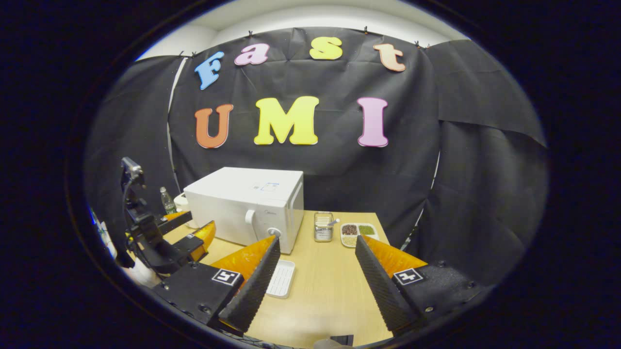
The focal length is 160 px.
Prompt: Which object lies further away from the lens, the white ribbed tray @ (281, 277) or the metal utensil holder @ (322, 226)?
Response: the metal utensil holder

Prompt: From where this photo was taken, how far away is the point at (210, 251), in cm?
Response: 45.3 cm

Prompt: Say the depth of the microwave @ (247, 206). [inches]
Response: 16.8 in

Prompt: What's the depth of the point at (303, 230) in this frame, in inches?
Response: 26.4 in

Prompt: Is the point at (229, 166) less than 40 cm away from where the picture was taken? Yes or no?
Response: no

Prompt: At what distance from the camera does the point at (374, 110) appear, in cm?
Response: 68.9 cm

